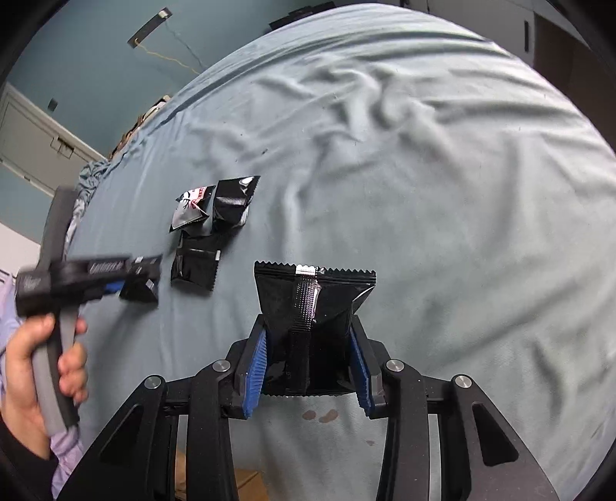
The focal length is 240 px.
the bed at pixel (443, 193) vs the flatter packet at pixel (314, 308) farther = The bed
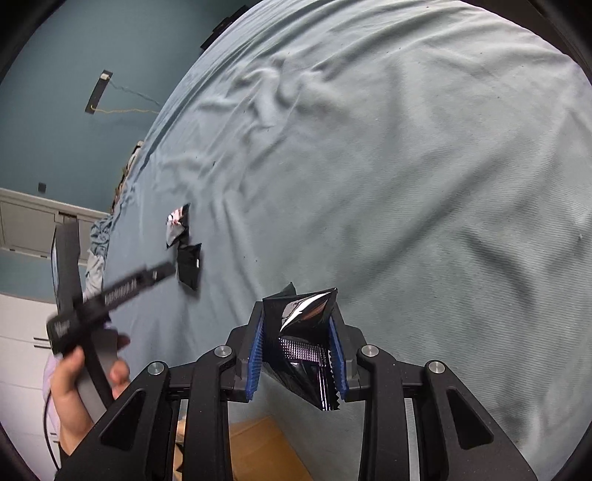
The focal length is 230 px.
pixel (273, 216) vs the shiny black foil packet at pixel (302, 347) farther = Pixel (273, 216)
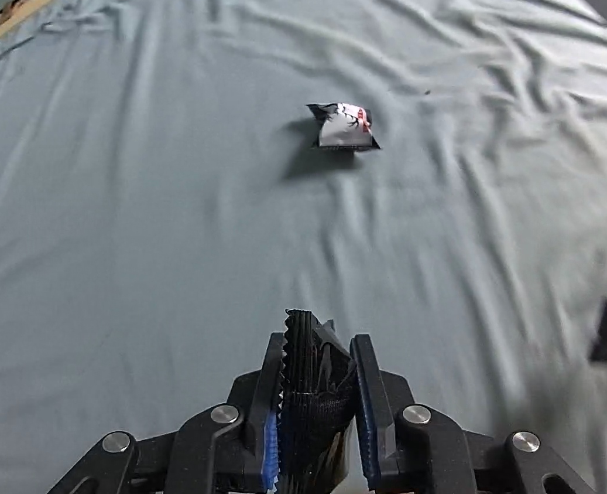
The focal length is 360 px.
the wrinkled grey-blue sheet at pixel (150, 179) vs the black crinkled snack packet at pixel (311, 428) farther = The wrinkled grey-blue sheet
